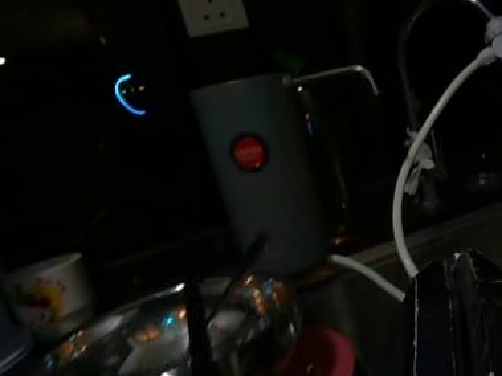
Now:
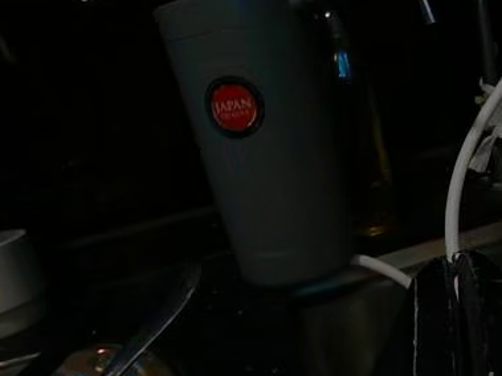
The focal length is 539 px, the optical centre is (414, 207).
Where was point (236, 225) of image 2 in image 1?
[247, 235]
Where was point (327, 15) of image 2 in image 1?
[300, 89]
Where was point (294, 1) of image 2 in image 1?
[286, 83]
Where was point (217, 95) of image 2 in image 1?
[238, 145]
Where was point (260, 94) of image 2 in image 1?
[266, 144]
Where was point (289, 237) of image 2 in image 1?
[286, 240]
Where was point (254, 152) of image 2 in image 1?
[263, 182]
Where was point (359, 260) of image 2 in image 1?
[332, 258]
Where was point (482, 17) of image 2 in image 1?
[405, 87]
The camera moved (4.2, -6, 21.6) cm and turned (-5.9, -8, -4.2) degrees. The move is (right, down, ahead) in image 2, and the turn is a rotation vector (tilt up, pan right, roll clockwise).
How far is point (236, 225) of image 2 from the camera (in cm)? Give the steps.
In image 1: (247, 235)
Lens distortion: small
Corrected for the turn = (247, 235) rotated by (5.9, 8, 4.2) degrees = (327, 170)
Shift in x = 327 − 236 = 91 px
Pixels from centre = 327 − 414 = -87 px
Depth = (focal length × move right − pixels from centre × move ahead) / shift = (539 × 4.2 − (-87) × 21.6) / 91 = (2263.8 − (-1879.2)) / 91 = 4143 / 91 = 45.5 cm
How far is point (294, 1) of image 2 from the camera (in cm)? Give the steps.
In image 1: (286, 83)
Lens distortion: small
Corrected for the turn = (286, 83) rotated by (5.9, 8, 4.2) degrees = (372, 20)
Shift in x = 372 − 294 = 78 px
Pixels from centre = 372 − 414 = -42 px
Depth = (focal length × move right − pixels from centre × move ahead) / shift = (539 × 4.2 − (-42) × 21.6) / 78 = (2263.8 − (-907.2)) / 78 = 3171 / 78 = 40.7 cm
